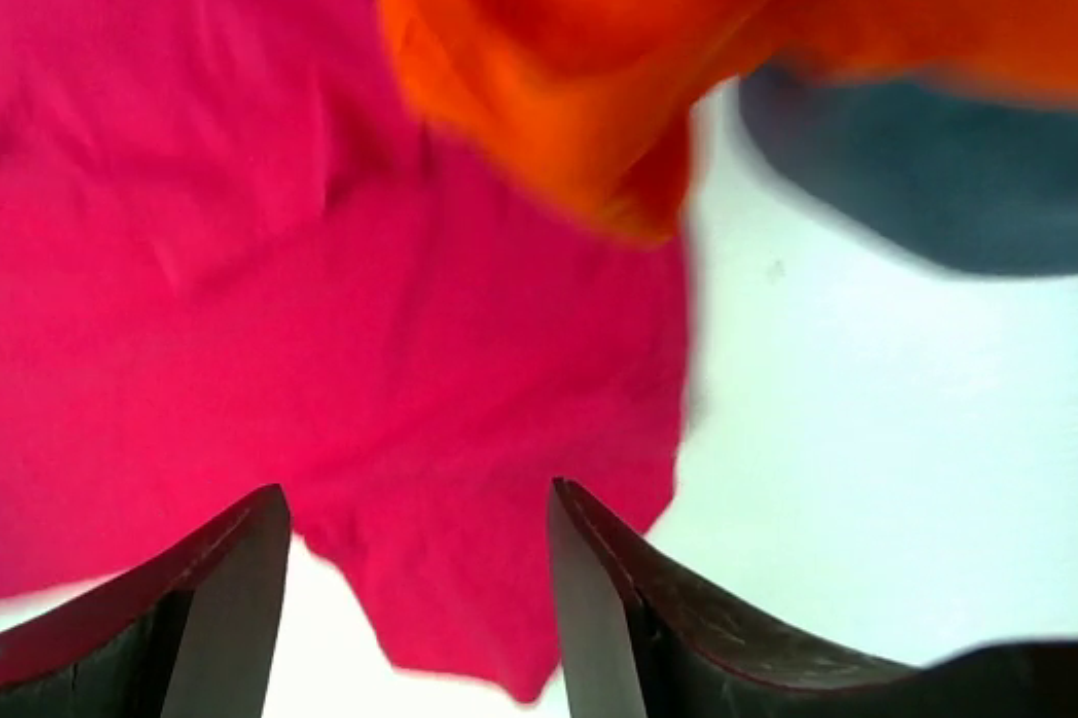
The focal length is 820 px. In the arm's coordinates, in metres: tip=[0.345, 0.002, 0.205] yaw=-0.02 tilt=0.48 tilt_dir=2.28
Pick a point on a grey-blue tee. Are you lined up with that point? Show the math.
Grey-blue tee: at (937, 159)
Spot straight below the gripper: (587, 219)
Error right in the image ≈ 0.106 m
Error up in the image ≈ 0.027 m
Image right, in the arm's axes = (cos(yaw), sin(yaw)) = (cos(-0.02), sin(-0.02)) = (1.000, -0.020)
Image up, in the arm's axes = (-sin(yaw), cos(yaw)) = (0.020, 1.000)
Move = error right × image right + error up × image up = 0.106 × (1.000, -0.020) + 0.027 × (0.020, 1.000) = (0.107, 0.025) m
New position = tip + move = (0.345, 0.002) + (0.107, 0.025) = (0.452, 0.027) m
Distance to move = √(0.107² + 0.025²) = 0.110 m
Lined up (within 0.02 m)? 0.110 ≥ 0.02, so no
